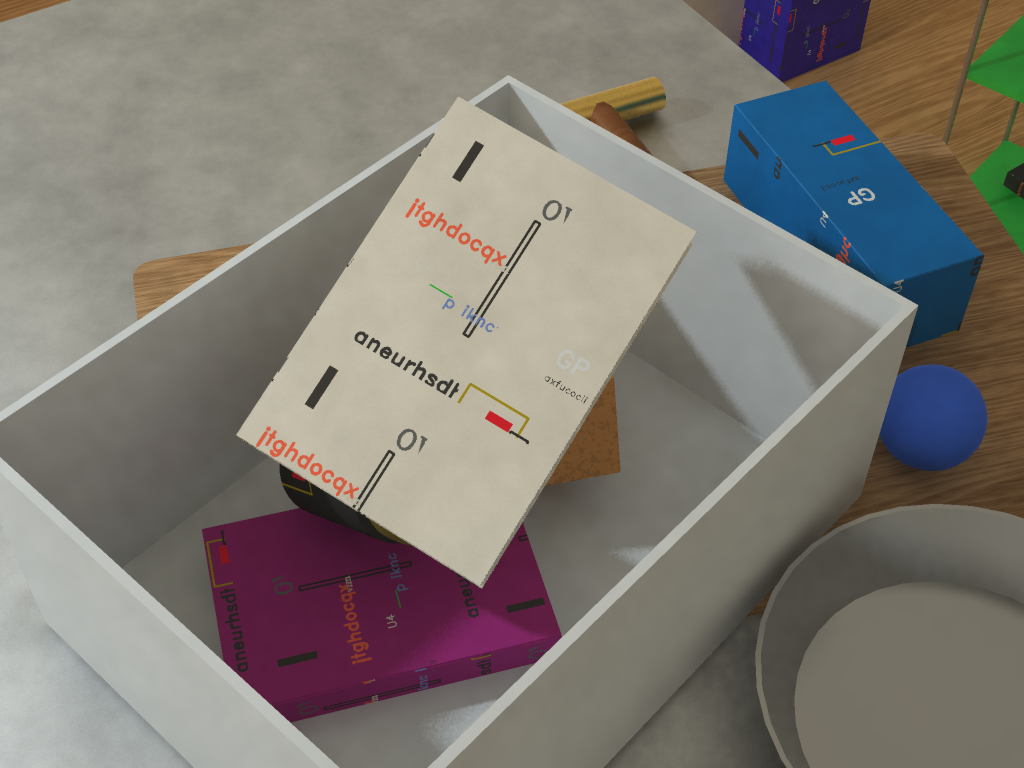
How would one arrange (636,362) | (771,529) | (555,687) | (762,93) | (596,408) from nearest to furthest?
(555,687), (771,529), (596,408), (636,362), (762,93)

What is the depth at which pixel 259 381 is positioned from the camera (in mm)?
873

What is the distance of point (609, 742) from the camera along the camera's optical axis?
0.77 metres

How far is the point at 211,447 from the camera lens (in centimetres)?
87.1

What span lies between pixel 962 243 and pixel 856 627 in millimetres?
276

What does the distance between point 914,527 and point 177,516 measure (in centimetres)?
44.1

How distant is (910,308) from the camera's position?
77.7 centimetres

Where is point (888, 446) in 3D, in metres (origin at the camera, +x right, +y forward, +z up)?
(0.235, 0.901, -0.039)

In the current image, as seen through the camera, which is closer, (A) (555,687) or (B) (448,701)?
(A) (555,687)

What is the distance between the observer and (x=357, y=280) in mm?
756

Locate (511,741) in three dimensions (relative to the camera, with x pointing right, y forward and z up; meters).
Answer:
(0.000, 0.647, -0.160)

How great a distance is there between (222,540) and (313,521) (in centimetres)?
5.4

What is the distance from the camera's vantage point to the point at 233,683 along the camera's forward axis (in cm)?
62.7

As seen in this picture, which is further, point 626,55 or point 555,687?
point 626,55

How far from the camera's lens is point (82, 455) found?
78.5cm

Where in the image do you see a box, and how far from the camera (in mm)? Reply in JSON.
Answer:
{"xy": [851, 201], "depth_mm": 980}

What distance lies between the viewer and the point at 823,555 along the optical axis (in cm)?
83.4

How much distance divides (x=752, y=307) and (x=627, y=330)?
0.489 ft

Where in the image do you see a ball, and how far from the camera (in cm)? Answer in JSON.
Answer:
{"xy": [934, 418], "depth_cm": 87.2}
